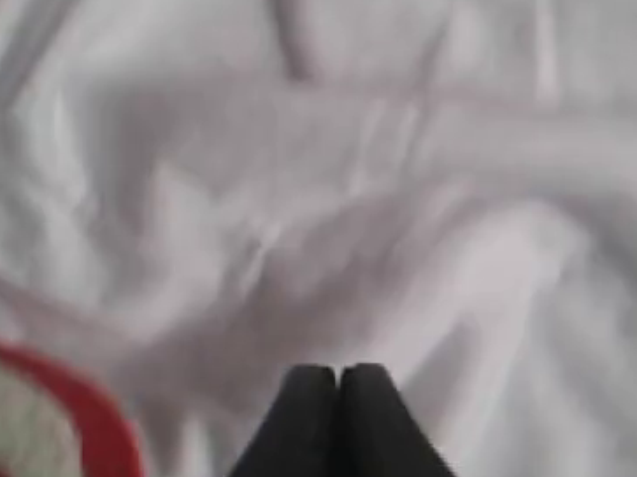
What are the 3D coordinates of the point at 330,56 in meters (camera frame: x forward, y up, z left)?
(0.175, 0.037, -0.003)

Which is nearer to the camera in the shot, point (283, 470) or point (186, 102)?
point (283, 470)

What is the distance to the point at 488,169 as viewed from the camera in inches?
6.88

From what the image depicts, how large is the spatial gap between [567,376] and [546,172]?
0.043m

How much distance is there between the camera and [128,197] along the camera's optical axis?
18.0cm

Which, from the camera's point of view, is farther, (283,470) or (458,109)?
(458,109)

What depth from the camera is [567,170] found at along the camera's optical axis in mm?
173

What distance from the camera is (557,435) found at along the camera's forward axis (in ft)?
0.600

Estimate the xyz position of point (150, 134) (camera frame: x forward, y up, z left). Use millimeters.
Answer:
(180, 22, 35)

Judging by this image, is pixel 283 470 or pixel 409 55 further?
pixel 409 55

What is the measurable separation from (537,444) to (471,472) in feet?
0.050

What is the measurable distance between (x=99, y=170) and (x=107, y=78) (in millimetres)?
19

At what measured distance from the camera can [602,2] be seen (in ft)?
0.554

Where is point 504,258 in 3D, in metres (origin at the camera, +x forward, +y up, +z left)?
(0.178, -0.004, -0.038)

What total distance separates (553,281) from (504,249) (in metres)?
0.013

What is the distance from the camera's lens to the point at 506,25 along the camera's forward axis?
17.1 cm

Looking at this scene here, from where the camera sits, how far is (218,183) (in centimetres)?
17.9

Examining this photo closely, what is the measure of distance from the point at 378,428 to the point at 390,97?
3.63 inches

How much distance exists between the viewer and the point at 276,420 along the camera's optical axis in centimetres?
10.0

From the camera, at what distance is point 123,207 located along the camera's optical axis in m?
0.180

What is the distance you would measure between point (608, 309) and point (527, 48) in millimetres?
57
